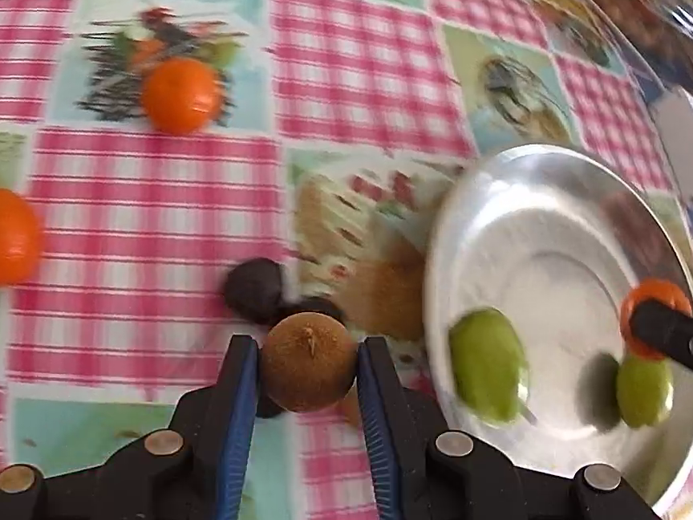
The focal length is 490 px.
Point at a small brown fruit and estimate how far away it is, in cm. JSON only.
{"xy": [309, 351], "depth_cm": 11.0}
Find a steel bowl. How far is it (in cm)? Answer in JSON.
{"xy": [541, 232], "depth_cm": 27.5}
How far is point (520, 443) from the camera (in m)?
0.215
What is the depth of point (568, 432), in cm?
22.5
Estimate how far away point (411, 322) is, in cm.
22.8
